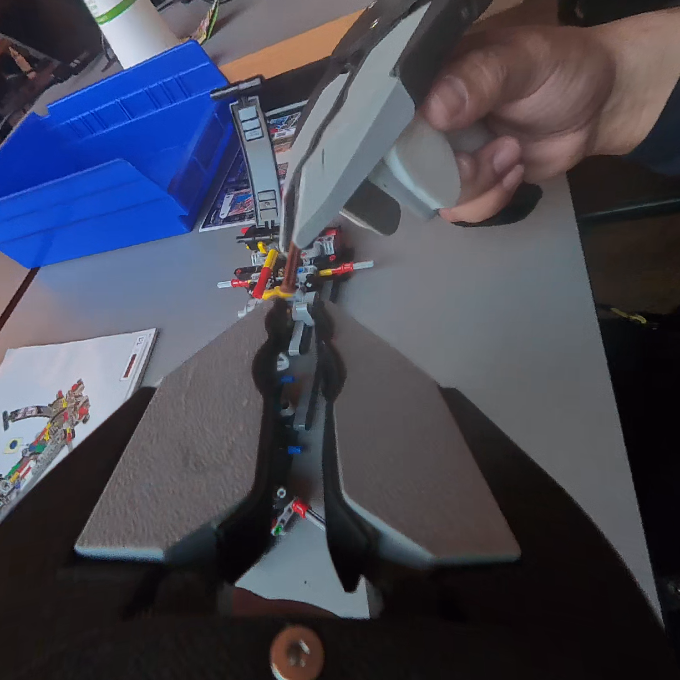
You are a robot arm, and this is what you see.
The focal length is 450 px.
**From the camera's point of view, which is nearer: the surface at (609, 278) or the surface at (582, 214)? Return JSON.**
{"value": "surface at (582, 214)"}

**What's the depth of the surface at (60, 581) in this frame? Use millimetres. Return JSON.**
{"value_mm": 57}

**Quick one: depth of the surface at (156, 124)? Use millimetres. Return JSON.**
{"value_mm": 564}

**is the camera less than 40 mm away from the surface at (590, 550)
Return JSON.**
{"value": false}

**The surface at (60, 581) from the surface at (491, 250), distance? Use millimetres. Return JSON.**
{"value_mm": 307}

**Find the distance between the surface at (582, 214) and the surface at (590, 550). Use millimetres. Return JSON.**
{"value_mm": 330}

